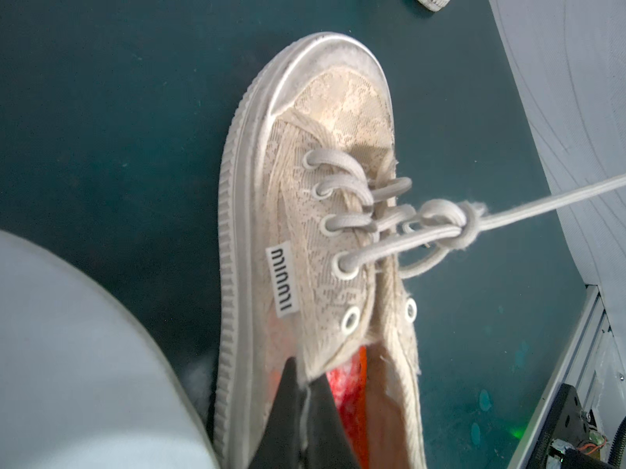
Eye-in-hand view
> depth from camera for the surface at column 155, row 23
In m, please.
0.133 m
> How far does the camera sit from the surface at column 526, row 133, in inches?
14.8 in
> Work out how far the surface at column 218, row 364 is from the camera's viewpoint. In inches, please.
5.2 in
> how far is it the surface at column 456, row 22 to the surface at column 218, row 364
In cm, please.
40.4 cm
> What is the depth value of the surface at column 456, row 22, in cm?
30.9 cm
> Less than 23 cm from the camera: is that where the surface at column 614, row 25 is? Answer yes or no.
no
